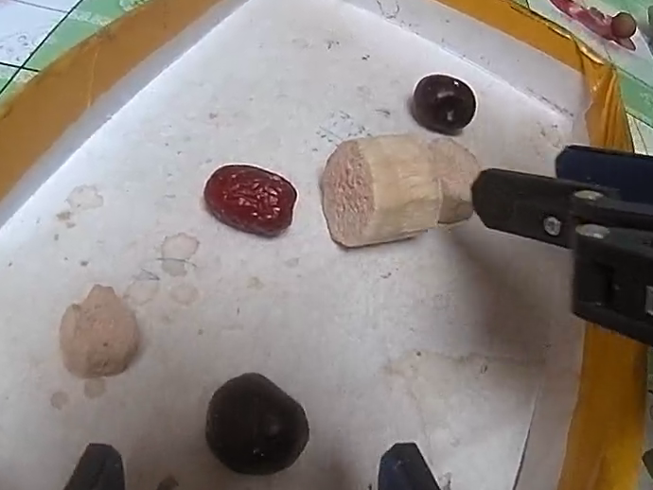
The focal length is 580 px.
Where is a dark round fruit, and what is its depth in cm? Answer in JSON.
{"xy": [255, 421], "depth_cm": 13.7}
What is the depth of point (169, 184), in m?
0.193
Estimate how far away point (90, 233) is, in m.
0.177
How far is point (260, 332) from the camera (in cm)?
17.1
